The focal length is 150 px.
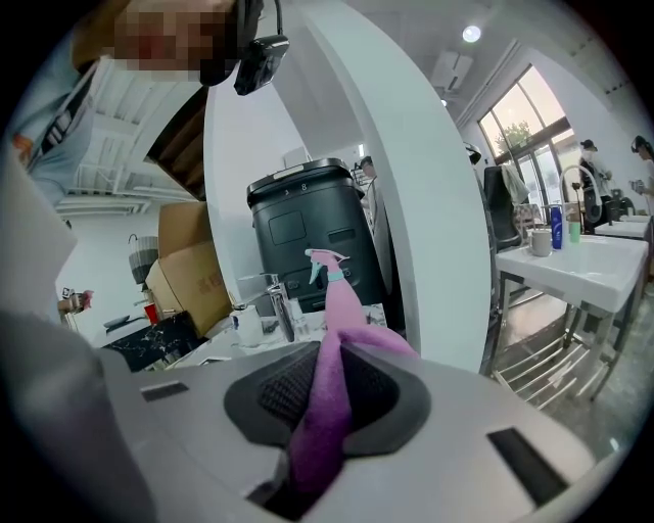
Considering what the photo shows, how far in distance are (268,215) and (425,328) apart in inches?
28.11

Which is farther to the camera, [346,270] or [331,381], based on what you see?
[346,270]

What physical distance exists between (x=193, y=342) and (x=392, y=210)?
1.06m

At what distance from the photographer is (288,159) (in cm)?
159.1

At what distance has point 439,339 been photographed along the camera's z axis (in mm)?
329

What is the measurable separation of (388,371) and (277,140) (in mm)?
2251

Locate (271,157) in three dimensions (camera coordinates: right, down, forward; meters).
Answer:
(-0.589, -1.090, 1.319)

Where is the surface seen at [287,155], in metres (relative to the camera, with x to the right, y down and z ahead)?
(-0.502, -1.319, 1.589)

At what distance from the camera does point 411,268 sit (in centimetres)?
33.8

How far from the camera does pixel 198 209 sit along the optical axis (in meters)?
0.66

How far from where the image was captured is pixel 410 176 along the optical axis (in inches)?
11.24

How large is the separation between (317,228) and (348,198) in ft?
0.63

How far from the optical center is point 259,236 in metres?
0.69

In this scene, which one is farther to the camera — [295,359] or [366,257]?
[366,257]

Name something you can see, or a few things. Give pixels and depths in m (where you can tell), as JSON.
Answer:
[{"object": "cloth", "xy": [325, 419]}, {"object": "black bin", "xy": [306, 230], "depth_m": 0.633}]

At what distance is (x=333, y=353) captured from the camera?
102 mm

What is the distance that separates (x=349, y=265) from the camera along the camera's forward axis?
646mm

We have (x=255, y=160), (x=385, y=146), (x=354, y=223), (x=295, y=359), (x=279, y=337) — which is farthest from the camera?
(x=255, y=160)
